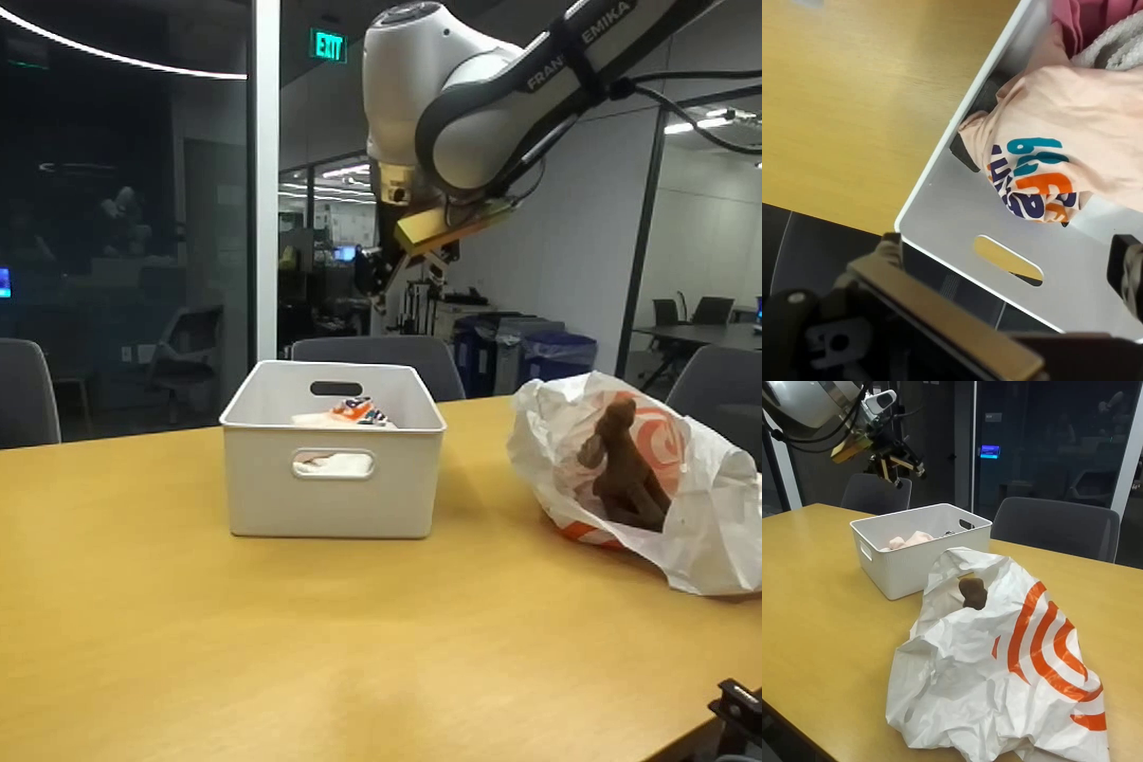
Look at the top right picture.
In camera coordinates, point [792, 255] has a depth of 782 millimeters.
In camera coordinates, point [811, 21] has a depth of 473 millimeters.
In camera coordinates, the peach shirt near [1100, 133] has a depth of 333 millimeters.
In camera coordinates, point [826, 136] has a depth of 600 millimeters.
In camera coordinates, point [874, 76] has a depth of 496 millimeters.
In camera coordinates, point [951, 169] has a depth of 510 millimeters.
